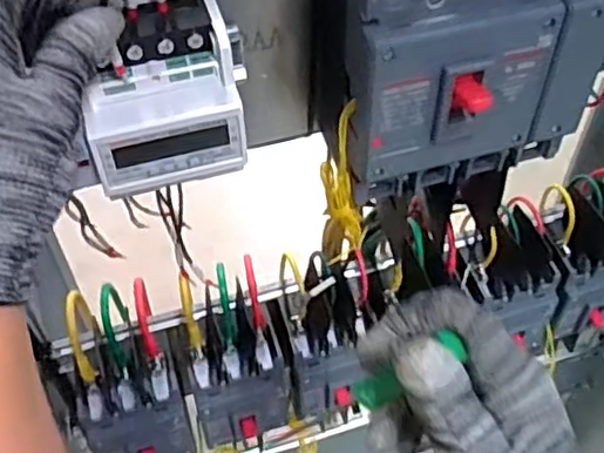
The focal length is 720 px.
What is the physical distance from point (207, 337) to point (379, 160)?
25.6cm

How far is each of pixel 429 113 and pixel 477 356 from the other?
138 mm

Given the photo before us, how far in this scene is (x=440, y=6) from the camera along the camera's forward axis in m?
0.339

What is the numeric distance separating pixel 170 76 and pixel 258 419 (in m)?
0.357

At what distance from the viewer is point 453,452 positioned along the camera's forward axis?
0.942 ft

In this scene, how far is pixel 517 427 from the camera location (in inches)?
11.37

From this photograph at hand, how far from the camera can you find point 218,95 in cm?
35.4

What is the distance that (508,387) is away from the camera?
0.961ft

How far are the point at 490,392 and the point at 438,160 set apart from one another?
15.9 cm

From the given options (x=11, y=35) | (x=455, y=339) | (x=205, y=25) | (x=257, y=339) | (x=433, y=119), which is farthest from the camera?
(x=257, y=339)

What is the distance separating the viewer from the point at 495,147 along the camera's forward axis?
0.420 meters

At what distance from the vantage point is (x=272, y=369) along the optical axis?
59.3 cm

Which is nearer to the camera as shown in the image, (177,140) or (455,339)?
(455,339)

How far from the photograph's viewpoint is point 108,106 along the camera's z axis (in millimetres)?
344

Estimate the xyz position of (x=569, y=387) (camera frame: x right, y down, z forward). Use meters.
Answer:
(0.385, 0.230, 1.050)

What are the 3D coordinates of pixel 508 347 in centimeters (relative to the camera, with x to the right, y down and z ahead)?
(8.4, 4.9, 29.5)

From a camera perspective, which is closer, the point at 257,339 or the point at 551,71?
the point at 551,71

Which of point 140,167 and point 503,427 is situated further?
point 140,167

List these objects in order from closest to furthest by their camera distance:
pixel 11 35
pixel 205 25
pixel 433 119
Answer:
pixel 11 35, pixel 205 25, pixel 433 119

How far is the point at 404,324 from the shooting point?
31.0 cm

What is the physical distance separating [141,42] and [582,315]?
497 millimetres

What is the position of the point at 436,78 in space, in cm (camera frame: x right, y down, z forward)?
(6.8, -7.5, 35.8)
